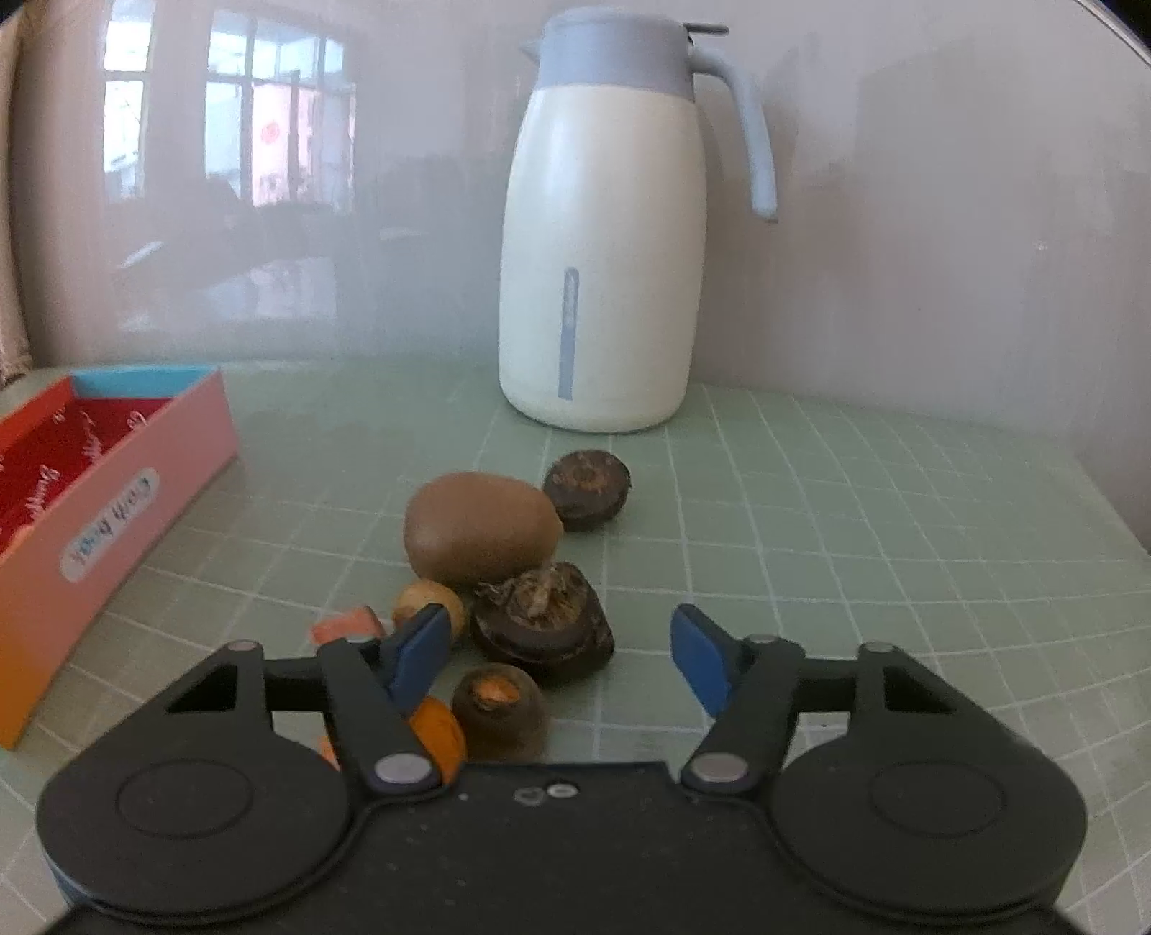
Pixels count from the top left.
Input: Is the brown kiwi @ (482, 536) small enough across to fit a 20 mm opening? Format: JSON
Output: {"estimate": false}
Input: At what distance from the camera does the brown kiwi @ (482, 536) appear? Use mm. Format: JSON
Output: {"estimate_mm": 185}
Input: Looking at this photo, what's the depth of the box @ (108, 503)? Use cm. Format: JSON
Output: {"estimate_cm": 17.5}
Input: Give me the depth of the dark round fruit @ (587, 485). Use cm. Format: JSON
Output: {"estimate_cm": 24.1}
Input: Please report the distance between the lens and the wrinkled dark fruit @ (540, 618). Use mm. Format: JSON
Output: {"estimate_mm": 167}
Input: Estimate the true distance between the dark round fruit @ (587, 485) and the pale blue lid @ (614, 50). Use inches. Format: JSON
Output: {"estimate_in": 9.5}
